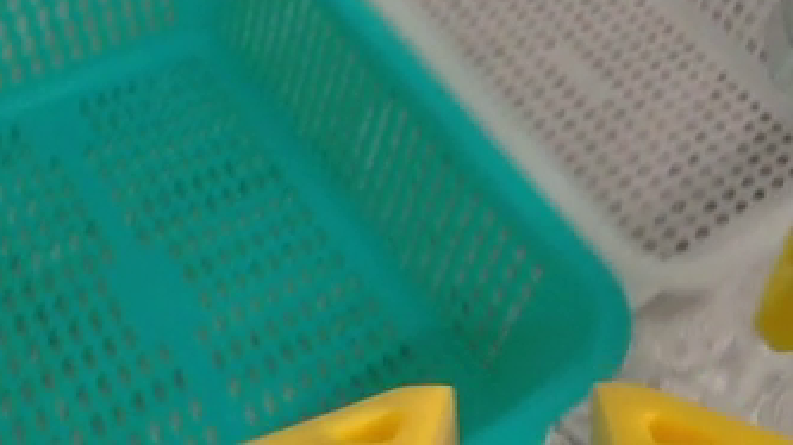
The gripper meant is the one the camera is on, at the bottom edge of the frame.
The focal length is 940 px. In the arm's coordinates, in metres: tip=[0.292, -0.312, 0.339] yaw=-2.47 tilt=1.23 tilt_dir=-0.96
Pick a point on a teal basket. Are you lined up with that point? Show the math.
Teal basket: pixel (108, 201)
Going straight down, the gripper lands: below the image
Offset right in the image: about -0.158 m
Offset up in the image: about 0.243 m
Image right, in the arm's axes = (cos(yaw), sin(yaw)) = (cos(-2.47), sin(-2.47)) = (-0.783, -0.622)
Image up, in the arm's axes = (-sin(yaw), cos(yaw)) = (0.622, -0.783)
Move = offset right * image right + offset up * image up = -0.158 * (-0.783, -0.622) + 0.243 * (0.622, -0.783) = (0.275, -0.092) m
New position = tip + move = (0.292, -0.312) + (0.275, -0.092) = (0.567, -0.404) m
Length of the move = sqrt(0.275^2 + (-0.092)^2) = 0.290 m
Lined up (within 0.02 m)? 0.290 >= 0.02, so no
